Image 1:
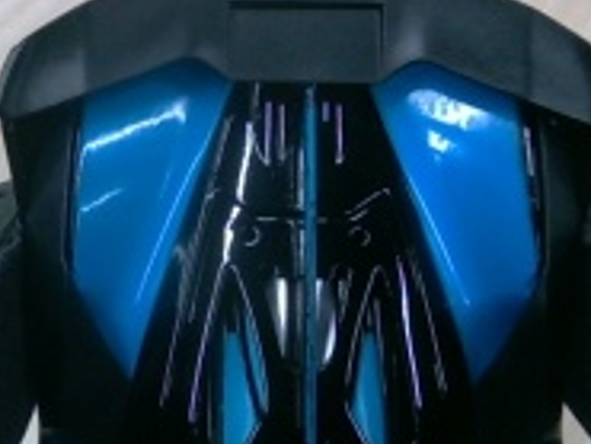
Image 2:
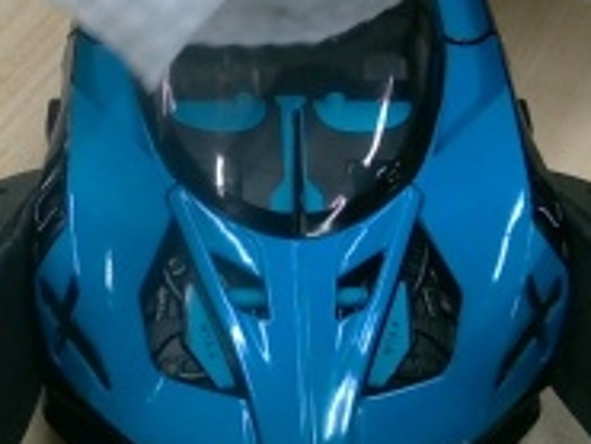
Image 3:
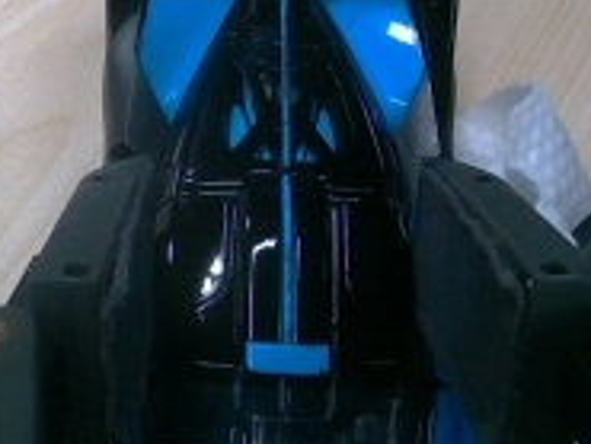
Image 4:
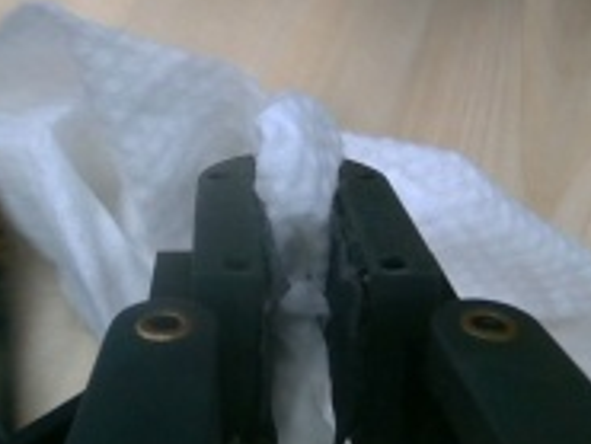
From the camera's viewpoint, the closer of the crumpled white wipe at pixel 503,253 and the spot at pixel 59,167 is the spot at pixel 59,167.
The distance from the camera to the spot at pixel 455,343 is 0.063 meters.
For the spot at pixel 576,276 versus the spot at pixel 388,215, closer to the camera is the spot at pixel 388,215.
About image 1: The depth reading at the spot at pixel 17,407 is 0.074 meters.
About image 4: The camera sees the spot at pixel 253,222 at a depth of 0.077 meters.
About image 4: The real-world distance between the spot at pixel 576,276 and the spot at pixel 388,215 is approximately 0.050 meters.
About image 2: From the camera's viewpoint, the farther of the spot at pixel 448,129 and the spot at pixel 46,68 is the spot at pixel 46,68.
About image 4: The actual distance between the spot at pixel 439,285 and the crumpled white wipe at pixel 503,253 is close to 0.045 meters.
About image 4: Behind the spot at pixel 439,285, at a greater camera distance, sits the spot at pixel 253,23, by 0.103 meters.
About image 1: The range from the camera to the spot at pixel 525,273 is 0.078 meters.
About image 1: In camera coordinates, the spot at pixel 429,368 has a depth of 0.078 meters.
